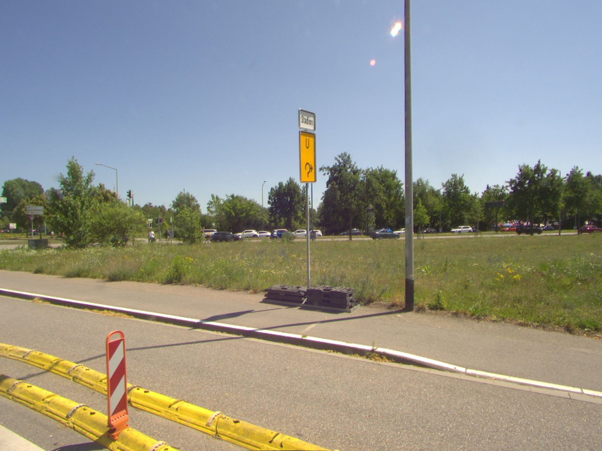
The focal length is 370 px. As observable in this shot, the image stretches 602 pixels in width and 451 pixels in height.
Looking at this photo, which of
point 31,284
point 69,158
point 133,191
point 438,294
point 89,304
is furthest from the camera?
point 133,191

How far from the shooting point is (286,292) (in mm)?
7106

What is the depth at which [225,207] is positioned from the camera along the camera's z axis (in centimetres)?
6481

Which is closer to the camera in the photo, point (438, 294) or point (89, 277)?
point (438, 294)

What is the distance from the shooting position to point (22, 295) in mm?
8764

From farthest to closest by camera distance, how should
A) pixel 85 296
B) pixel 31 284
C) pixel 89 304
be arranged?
1. pixel 31 284
2. pixel 85 296
3. pixel 89 304

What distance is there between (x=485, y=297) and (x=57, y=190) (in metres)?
25.5

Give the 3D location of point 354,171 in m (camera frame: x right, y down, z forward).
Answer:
(6.77, -6.51, 47.22)

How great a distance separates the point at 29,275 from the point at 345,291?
440 inches

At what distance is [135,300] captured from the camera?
7.64m

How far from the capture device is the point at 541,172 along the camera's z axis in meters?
54.5

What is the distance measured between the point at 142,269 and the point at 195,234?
889 inches

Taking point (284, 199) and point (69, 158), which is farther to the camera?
point (284, 199)

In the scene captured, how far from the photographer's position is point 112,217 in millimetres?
25162

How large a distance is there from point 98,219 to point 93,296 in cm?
1954

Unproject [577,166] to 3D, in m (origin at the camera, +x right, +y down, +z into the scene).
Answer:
(42.51, -8.70, 59.03)

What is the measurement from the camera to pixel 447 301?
22.5 feet

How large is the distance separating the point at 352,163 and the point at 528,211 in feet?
90.4

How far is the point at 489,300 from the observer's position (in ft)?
22.8

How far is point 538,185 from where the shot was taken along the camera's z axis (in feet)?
180

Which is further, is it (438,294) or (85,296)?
(85,296)

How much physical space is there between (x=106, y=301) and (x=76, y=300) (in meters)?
0.78

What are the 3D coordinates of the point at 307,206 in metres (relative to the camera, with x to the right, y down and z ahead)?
(1.17, -3.51, 71.33)
